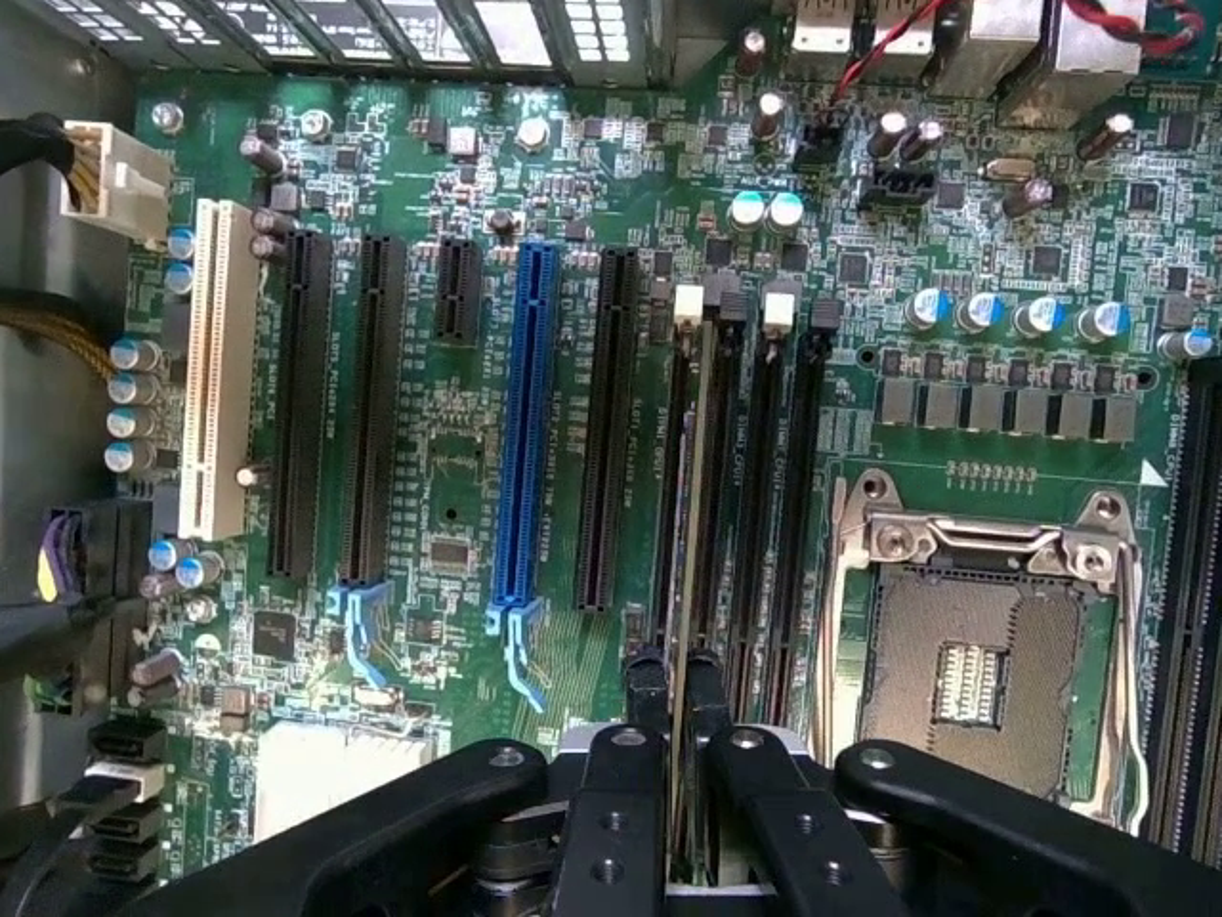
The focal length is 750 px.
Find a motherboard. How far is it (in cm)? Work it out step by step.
Position in the image: (459, 478)
Edges: (123, 477), (1182, 441)
Apparent size = sqrt((1182 - 123)^2 + (477 - 441)^2) = 1060 px
Physical size: about 27.5 cm
Depth = focal length * physical size / apparent size = 750 * 27.5 / 1060 = 19.5 cm
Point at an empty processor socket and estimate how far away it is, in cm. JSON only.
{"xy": [976, 648], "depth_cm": 18.5}
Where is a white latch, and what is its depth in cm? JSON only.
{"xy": [688, 298], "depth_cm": 17.3}
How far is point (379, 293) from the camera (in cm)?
18.7
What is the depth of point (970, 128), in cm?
18.3
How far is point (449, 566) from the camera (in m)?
0.199
